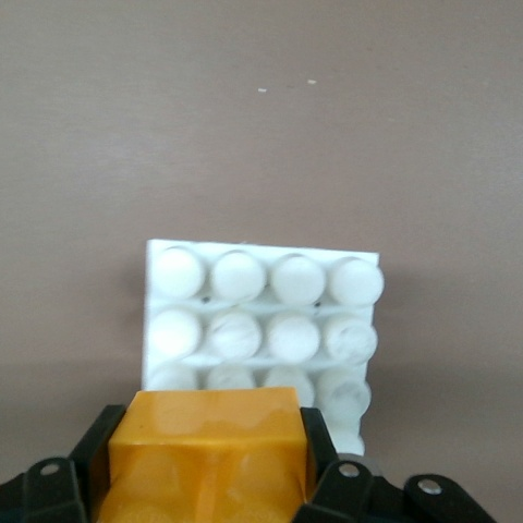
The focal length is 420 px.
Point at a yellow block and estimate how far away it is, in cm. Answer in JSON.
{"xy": [199, 457], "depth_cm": 12.6}
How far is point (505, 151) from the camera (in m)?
0.231
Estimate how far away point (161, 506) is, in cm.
11.7
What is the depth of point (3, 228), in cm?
21.4
